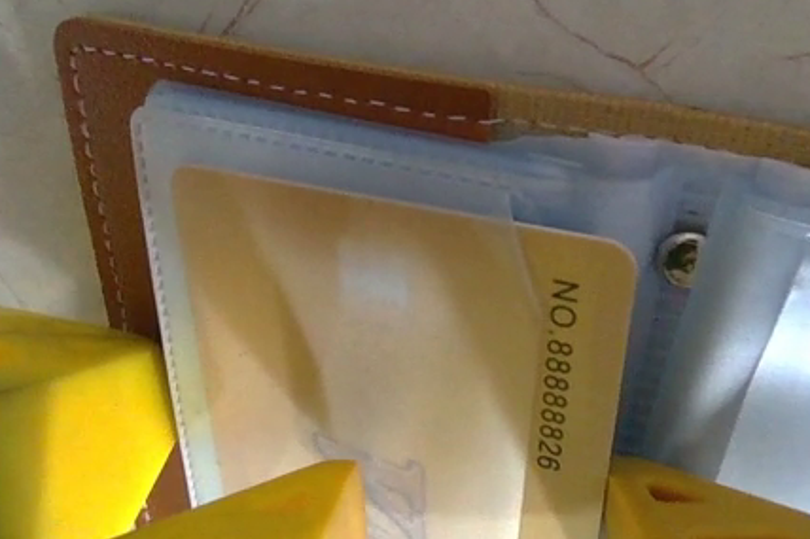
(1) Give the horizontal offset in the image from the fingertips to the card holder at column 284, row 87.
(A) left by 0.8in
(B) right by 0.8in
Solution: (A)
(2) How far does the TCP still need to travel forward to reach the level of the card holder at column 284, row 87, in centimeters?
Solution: 1.3cm.
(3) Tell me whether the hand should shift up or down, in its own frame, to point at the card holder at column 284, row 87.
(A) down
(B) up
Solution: (B)
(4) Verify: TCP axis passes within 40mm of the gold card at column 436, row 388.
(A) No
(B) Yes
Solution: (B)
